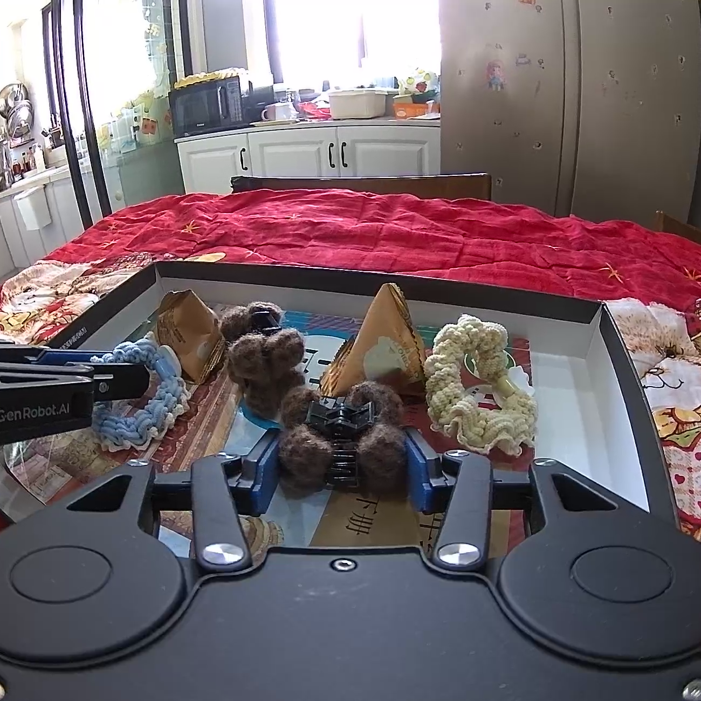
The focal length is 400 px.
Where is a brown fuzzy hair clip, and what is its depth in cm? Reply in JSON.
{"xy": [265, 351], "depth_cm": 17.5}
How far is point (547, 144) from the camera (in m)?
1.025
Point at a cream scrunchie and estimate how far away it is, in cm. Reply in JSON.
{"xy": [508, 427], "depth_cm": 15.3}
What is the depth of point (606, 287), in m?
0.284
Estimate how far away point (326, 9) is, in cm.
159.4
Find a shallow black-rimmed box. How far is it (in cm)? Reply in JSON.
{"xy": [595, 424], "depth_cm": 17.1}
